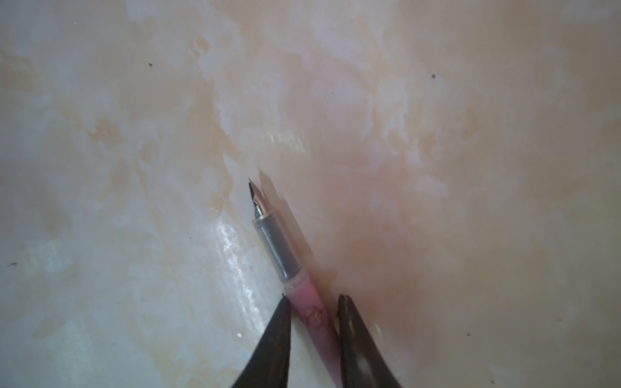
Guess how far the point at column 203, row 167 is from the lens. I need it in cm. 9.7 cm
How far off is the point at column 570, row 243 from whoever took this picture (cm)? 8.9 cm
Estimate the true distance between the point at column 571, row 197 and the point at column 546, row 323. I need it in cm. 5.1 cm
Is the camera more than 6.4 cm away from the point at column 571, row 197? Yes
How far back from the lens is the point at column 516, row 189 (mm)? 89 mm
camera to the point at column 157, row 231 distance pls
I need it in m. 0.101 m
